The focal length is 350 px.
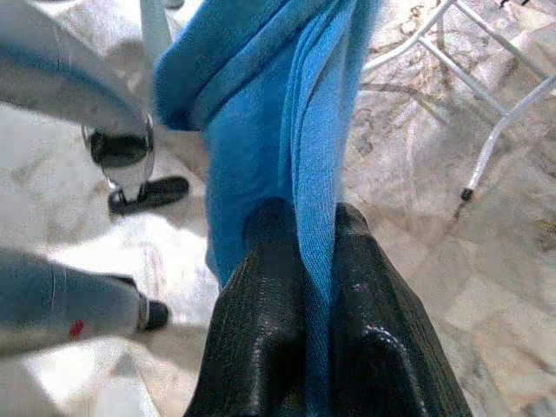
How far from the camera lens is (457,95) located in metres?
1.07

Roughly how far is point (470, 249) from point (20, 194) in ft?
3.66

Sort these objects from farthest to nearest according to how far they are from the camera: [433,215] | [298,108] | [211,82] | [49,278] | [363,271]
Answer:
[433,215] > [49,278] > [211,82] > [298,108] > [363,271]

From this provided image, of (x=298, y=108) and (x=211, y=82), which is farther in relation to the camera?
(x=211, y=82)

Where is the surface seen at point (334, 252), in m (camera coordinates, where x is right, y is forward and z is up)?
(0.011, 0.069, -0.009)

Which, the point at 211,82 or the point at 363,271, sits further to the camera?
the point at 211,82

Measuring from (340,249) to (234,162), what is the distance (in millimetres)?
49

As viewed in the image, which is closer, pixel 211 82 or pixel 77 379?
pixel 211 82

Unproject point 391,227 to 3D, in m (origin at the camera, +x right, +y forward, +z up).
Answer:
(0.296, 0.912, -0.057)

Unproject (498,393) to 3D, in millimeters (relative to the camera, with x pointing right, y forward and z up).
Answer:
(522, 832, -442)

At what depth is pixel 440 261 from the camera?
0.90 m

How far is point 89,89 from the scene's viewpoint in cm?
37.8

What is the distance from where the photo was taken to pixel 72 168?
848 mm

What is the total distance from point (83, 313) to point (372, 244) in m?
0.35

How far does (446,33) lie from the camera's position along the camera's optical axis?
114.4 centimetres

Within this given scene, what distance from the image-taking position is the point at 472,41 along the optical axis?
114.7 cm

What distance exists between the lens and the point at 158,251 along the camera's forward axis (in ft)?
2.64

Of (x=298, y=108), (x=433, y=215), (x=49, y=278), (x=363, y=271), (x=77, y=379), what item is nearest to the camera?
(x=363, y=271)

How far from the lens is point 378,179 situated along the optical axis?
94.7cm

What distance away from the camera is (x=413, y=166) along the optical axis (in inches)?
38.34

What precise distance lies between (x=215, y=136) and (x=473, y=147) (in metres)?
1.10

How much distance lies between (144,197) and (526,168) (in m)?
1.06

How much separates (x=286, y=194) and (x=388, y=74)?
3.589 feet
